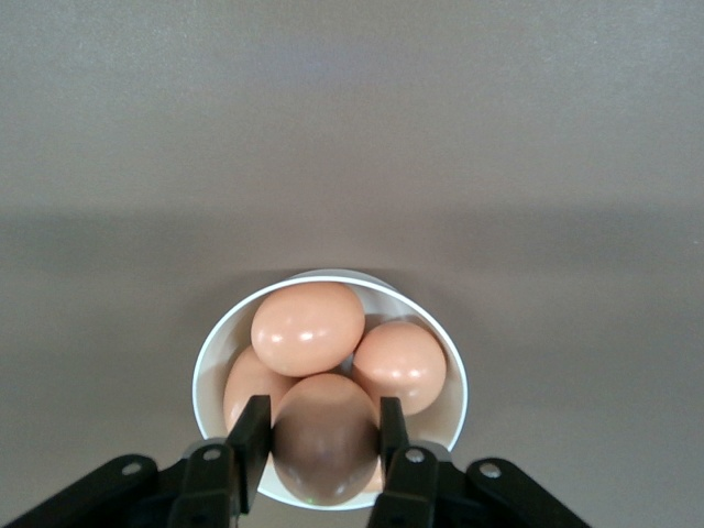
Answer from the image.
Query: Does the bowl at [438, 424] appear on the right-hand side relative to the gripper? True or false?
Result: True
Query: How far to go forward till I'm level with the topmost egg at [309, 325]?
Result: 1.9 cm
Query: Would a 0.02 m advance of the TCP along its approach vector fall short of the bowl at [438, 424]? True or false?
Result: True
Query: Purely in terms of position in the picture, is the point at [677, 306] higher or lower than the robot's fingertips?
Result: Higher
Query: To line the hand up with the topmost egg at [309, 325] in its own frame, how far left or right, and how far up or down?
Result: 0.8 cm to the left / 3.3 cm up
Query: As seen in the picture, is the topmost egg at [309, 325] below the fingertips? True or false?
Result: False
